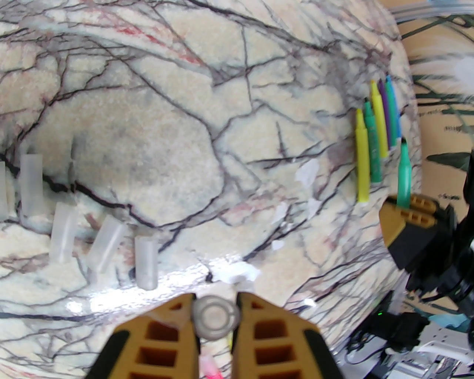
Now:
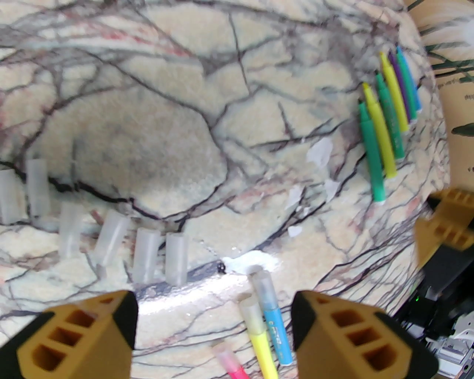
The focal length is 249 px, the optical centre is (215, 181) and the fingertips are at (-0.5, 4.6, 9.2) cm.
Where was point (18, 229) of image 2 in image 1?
[4, 227]
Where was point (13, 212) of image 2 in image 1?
[2, 209]
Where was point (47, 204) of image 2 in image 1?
[40, 204]
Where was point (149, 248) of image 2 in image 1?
[150, 256]
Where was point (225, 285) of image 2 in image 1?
[211, 294]
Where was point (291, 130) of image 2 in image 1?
[284, 149]
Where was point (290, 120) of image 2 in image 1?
[285, 140]
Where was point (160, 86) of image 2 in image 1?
[169, 91]
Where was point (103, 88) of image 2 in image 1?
[110, 85]
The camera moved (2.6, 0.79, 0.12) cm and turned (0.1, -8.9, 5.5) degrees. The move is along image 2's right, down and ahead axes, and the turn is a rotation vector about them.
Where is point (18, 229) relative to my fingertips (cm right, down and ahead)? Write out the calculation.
Match in image 1: (4, 227)
Lens distortion: small
Corrected for the turn = (4, 227) rotated by (-0.1, 8.9, -5.5) degrees = (68, 239)
Parallax in x = 68 - 18 = 50 px
Pixels from centre = 68 - 215 = -147 px
Depth = (focal length * move right - pixels from centre * move ahead) / parallax = (249 * 2.6 - (-147) * 0.12) / 50 = (647.4 - (-17.64)) / 50 = 665.04 / 50 = 13.3 cm
Right of the camera ~ -14.4 cm
Down from the camera ~ 3.5 cm
Offset = (right, down, depth) - fingertips = (-14.4, 3.5, 13.3) - (-0.5, 4.6, 9.2) = (-13.9, -1.1, 4.1) cm
Between the fingers? no
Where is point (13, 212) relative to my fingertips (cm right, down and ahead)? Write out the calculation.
Match in image 1: (2, 209)
Lens distortion: small
Corrected for the turn = (2, 209) rotated by (-0.1, 8.9, -5.5) degrees = (65, 223)
Parallax in x = 65 - 13 = 52 px
Pixels from centre = 65 - 215 = -150 px
Depth = (focal length * move right - pixels from centre * move ahead) / parallax = (249 * 2.6 - (-150) * 0.12) / 52 = (647.4 - (-18)) / 52 = 665.4 / 52 = 12.8 cm
Right of the camera ~ -14.3 cm
Down from the camera ~ 2.2 cm
Offset = (right, down, depth) - fingertips = (-14.3, 2.2, 12.8) - (-0.5, 4.6, 9.2) = (-13.8, -2.4, 3.6) cm
Between the fingers? no
